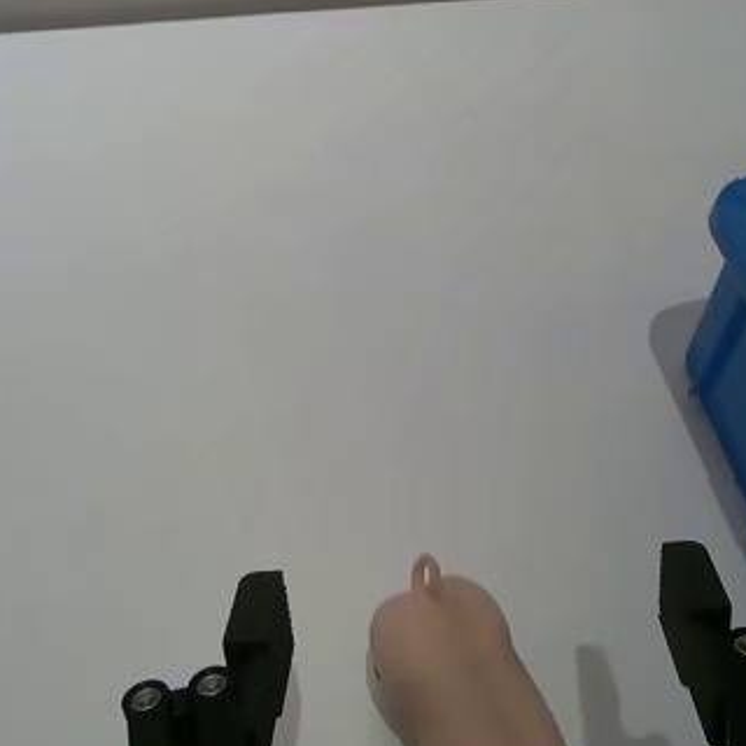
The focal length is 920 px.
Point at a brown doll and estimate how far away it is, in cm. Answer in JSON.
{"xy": [458, 698], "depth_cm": 19.8}
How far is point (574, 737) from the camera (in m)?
0.22
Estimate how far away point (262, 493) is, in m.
0.24
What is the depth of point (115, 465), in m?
0.24
